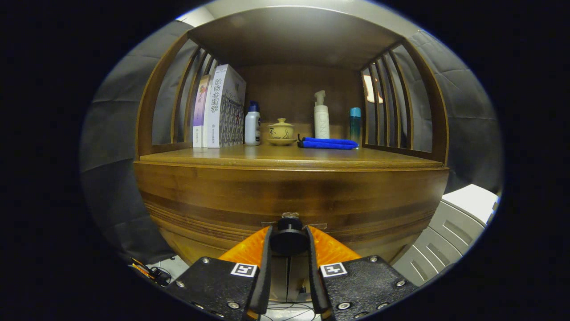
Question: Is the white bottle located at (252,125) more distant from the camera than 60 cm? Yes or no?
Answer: no

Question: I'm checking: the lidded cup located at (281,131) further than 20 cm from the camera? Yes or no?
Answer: yes

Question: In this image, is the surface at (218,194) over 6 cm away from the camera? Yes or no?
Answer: yes

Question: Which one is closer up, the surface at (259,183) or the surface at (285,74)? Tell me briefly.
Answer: The surface at (259,183).

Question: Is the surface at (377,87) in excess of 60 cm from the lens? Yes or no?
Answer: no

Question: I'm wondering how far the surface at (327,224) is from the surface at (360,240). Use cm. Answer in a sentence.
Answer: It's about 6.4 cm.

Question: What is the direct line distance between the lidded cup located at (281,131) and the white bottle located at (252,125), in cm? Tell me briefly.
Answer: 7.7 cm

